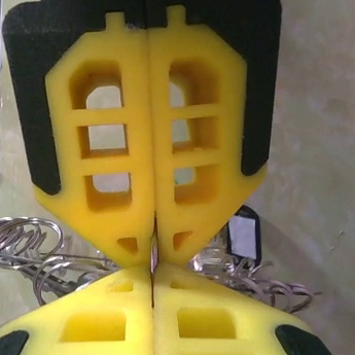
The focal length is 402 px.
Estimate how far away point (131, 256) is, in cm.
9.1
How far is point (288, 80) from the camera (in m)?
0.295
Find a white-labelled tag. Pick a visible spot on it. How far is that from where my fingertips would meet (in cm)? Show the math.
Where the fingertips would meet: pixel (151, 284), depth ~ 9.3 cm
White-labelled tag: pixel (248, 238), depth ~ 24.9 cm
Forward = object depth - fingertip depth = 24.9 - 9.3 = 15.6 cm
Right of the fingertips ~ 6.3 cm
Down from the fingertips ~ 3.3 cm
Total distance = sqrt(forward**2 + right**2 + down**2) = sqrt(15.6**2 + 6.3**2 + 3.3**2) = 17.1 cm
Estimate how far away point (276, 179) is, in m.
0.273
